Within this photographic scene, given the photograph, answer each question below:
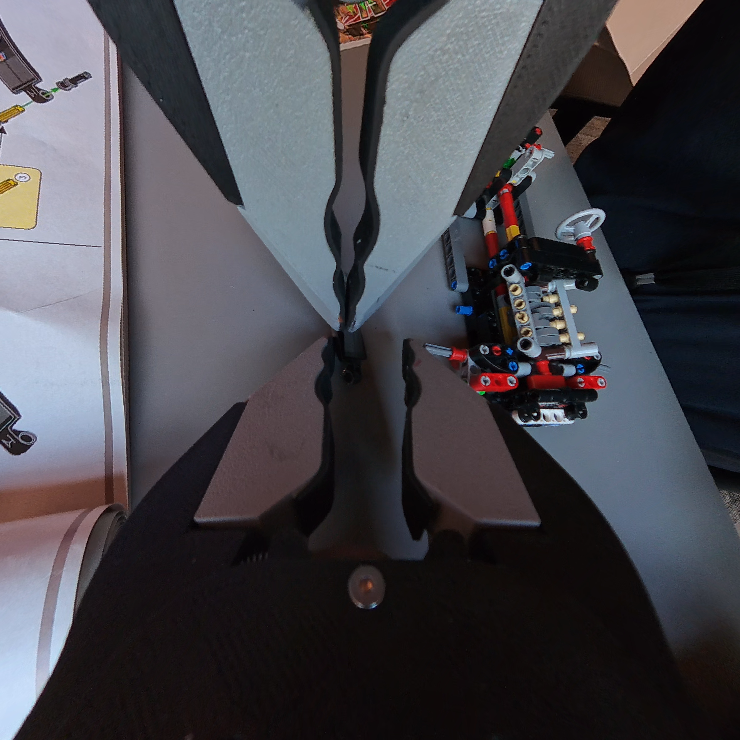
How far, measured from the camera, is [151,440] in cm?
11.9

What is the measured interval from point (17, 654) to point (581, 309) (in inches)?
12.02

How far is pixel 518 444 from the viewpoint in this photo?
0.080 metres

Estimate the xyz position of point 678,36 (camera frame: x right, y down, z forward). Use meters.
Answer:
(0.217, -0.234, 0.218)

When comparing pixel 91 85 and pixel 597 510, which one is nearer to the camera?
pixel 597 510

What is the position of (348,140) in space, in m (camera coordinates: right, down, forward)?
(-0.014, -0.144, 0.194)

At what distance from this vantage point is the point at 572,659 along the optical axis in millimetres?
43

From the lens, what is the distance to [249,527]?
0.205ft

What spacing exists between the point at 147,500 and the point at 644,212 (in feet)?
1.106

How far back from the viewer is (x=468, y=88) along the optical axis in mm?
62

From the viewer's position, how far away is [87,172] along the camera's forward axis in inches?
5.23

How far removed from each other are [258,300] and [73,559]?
0.109 meters

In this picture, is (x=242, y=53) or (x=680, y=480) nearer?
(x=242, y=53)

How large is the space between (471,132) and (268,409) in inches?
3.36

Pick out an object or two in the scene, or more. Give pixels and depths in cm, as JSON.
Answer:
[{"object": "small black connector pin", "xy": [351, 349], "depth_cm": 14.9}, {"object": "grey table", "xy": [224, 280], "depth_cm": 14.5}, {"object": "half-built brick car model", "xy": [532, 304], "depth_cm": 17.0}]

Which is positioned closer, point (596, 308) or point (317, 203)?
point (317, 203)

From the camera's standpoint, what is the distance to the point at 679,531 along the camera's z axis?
20.3 cm

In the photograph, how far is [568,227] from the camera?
0.175m
